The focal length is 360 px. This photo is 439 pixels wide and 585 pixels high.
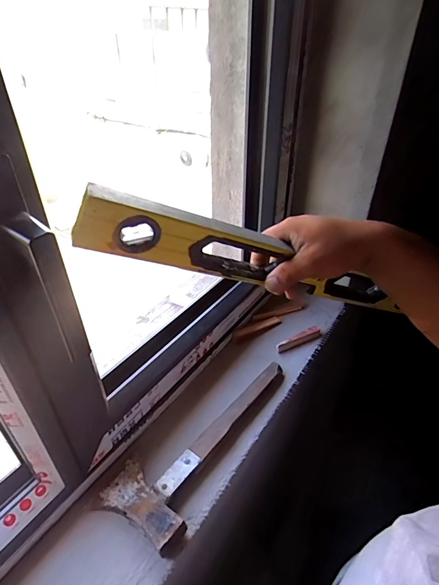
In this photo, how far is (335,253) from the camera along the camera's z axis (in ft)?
1.299

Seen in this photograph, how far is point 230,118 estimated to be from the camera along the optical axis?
0.775 meters

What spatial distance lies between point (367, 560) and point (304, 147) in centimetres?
63.1

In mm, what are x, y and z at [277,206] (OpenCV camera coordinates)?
(123, -182, 754)

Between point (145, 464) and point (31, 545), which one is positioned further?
point (145, 464)

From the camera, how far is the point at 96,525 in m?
0.477

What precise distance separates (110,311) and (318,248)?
0.577m

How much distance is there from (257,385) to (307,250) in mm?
312

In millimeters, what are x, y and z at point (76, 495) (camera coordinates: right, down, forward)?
(-194, 275, 495)

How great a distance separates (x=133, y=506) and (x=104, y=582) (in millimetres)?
81

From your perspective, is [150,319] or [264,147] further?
[150,319]

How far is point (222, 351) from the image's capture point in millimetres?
718

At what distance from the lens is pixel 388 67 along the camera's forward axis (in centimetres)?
52.3

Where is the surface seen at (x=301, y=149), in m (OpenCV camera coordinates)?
(0.154, -0.270, 0.676)

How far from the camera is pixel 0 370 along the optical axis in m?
0.344

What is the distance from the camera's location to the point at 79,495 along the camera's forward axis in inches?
19.64

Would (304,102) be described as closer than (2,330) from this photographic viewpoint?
No

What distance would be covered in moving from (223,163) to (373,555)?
74.9cm

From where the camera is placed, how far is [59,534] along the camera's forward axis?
466 millimetres

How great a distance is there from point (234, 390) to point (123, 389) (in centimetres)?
21.6

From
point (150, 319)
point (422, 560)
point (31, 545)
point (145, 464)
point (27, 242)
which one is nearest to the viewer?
point (27, 242)

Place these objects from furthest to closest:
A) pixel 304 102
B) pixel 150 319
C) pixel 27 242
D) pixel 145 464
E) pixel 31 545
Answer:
pixel 150 319 > pixel 304 102 > pixel 145 464 > pixel 31 545 > pixel 27 242

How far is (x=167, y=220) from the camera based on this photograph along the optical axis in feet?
1.125
